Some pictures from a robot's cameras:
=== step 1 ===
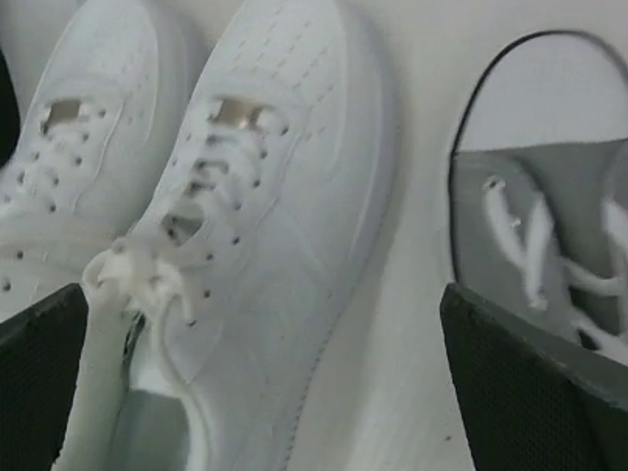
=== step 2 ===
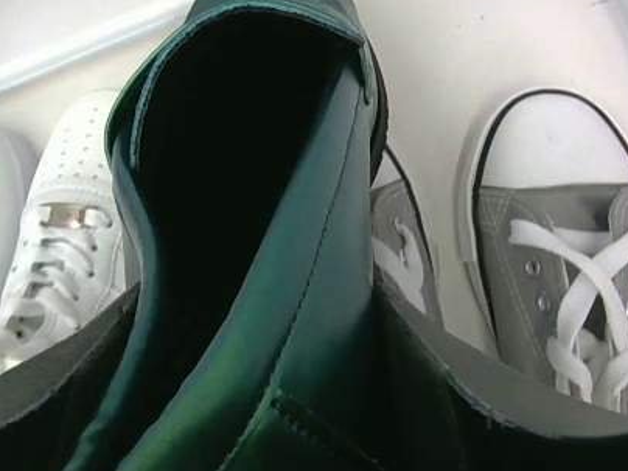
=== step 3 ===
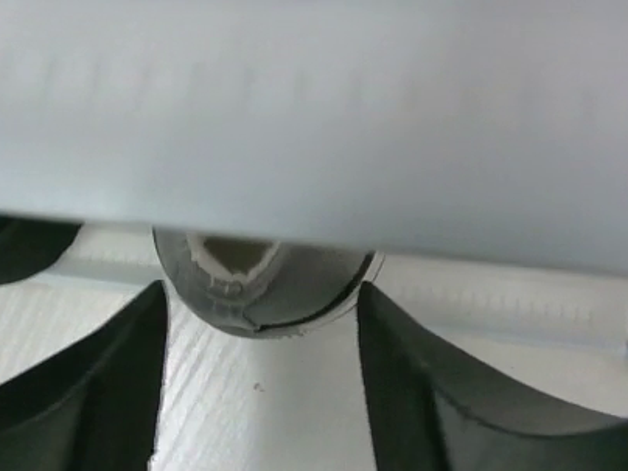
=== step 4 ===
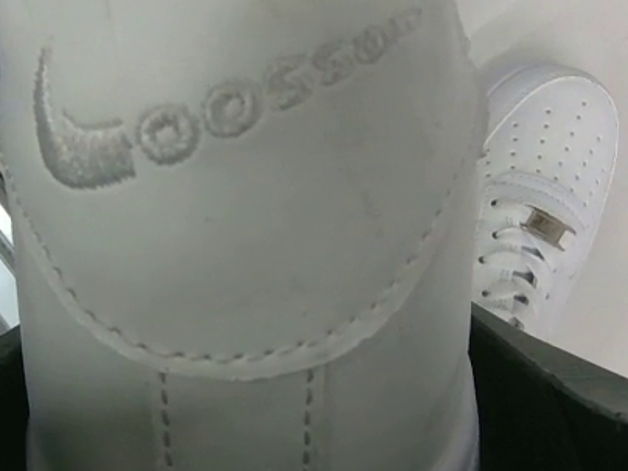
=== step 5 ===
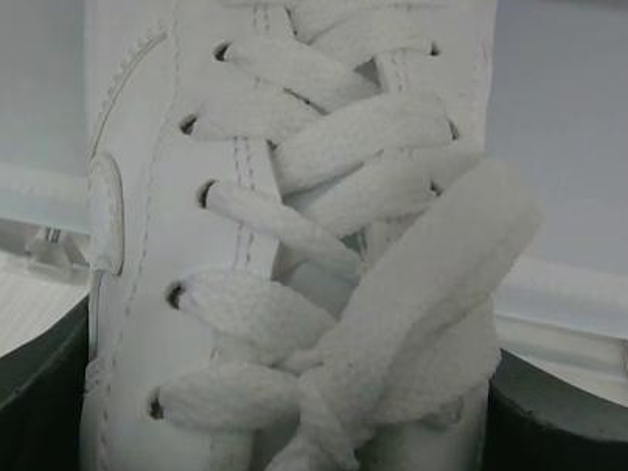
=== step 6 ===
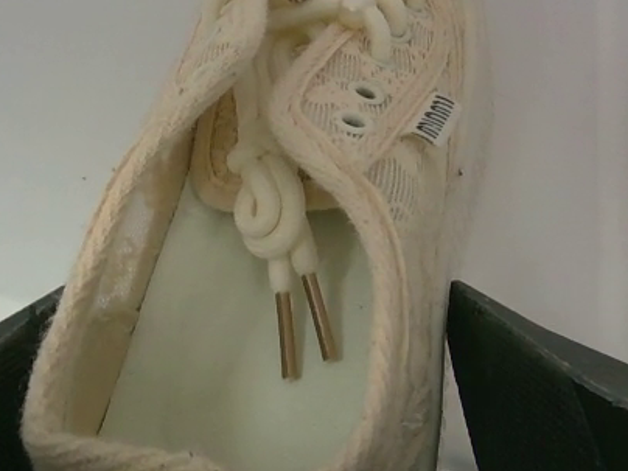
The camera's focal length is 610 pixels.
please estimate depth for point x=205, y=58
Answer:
~11.9 cm
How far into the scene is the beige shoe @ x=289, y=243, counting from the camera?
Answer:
~12.6 cm
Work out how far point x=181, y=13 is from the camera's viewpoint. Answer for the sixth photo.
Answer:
~25.1 cm
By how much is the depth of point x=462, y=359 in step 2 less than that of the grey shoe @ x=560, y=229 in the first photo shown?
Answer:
12.5 cm
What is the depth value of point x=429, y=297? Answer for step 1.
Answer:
~28.4 cm
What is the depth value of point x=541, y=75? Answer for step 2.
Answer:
~33.5 cm
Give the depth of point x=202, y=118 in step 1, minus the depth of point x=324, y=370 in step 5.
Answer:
17.8 cm
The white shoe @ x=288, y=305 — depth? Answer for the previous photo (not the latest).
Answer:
~7.8 cm
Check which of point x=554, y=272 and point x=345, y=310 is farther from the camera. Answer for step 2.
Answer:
point x=554, y=272
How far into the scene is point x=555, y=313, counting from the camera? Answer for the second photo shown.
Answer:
~24.6 cm
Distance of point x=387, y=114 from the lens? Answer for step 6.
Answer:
~12.8 cm
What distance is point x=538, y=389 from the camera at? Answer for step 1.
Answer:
~10.1 cm
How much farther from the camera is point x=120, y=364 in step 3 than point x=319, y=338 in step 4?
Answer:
3.0 cm
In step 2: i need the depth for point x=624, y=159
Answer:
~28.2 cm
